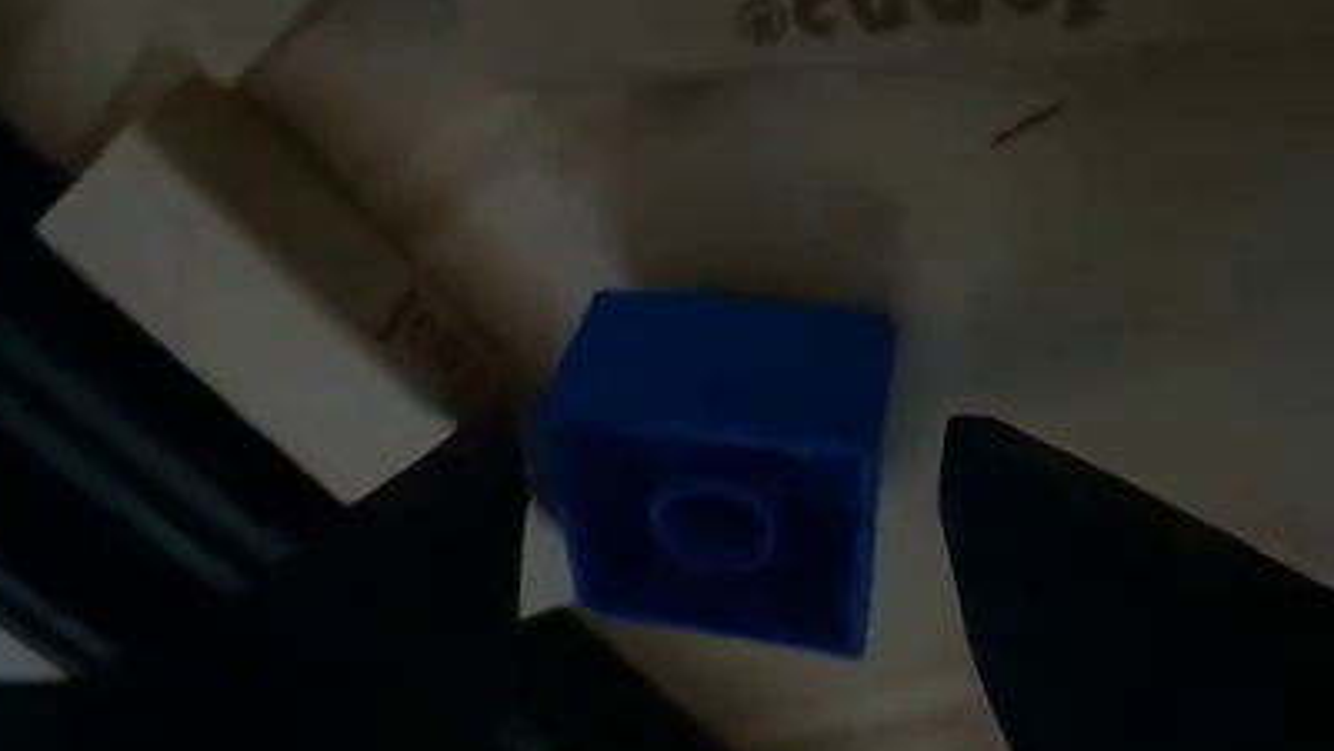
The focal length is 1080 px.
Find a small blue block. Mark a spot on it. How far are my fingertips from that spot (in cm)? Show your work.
Where the fingertips would meet: at (751, 472), depth ≈ 11.0 cm
Small blue block: at (718, 468), depth ≈ 10.5 cm
Ahead = object depth − fingertip depth = 10.5 − 11.0 = -0.5 cm
Right of the fingertips ≈ -0.4 cm
Down from the fingertips ≈ -0.1 cm
Distance = √(ahead² + right² + down²) = √((-0.5)² + (-0.4)² + (-0.1)²) = 0.6 cm
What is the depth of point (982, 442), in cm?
9.9
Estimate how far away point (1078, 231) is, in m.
0.102
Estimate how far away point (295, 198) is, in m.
0.116
